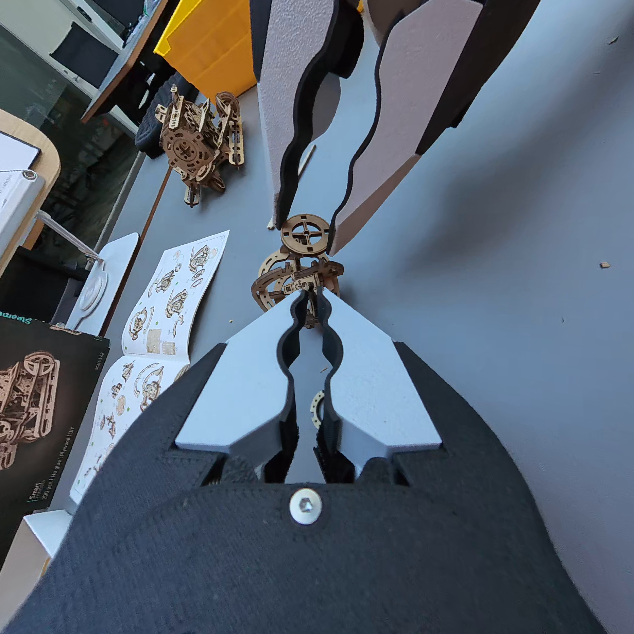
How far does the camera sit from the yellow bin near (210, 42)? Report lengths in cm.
Roughly 35.9 centimetres.
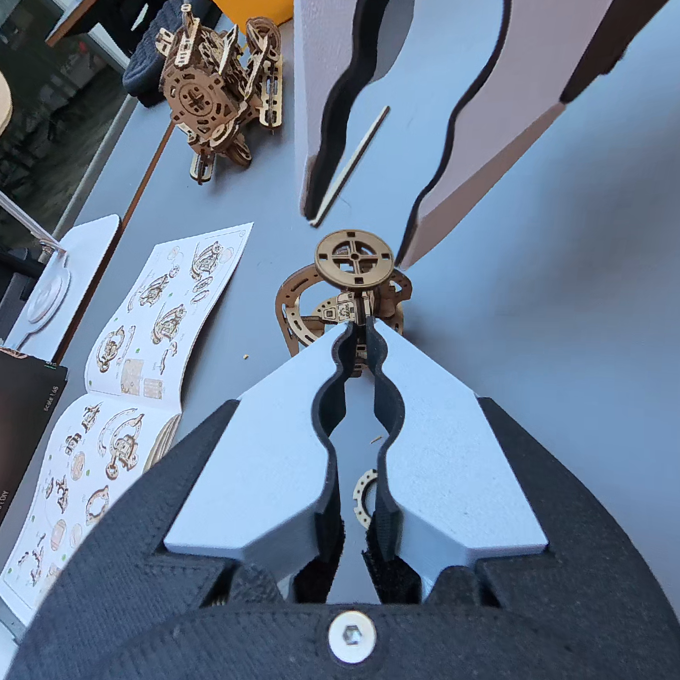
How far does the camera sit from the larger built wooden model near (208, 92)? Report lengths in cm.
Roughly 32.3 centimetres.
